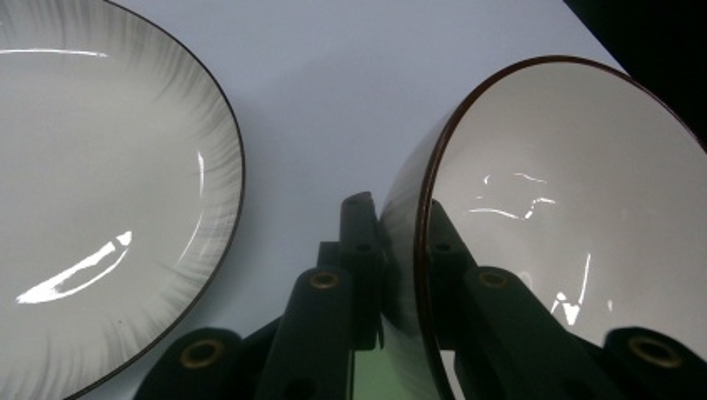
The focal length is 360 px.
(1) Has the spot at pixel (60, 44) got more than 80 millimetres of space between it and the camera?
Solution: Yes
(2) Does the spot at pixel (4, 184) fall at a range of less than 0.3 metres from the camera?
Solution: Yes
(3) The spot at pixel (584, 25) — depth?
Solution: That's 36.0 centimetres.
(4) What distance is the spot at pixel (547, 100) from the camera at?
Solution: Roughly 9.9 centimetres from the viewpoint.
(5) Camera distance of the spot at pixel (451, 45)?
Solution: 28.1 centimetres.
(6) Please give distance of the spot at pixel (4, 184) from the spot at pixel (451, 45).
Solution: 28.2 centimetres
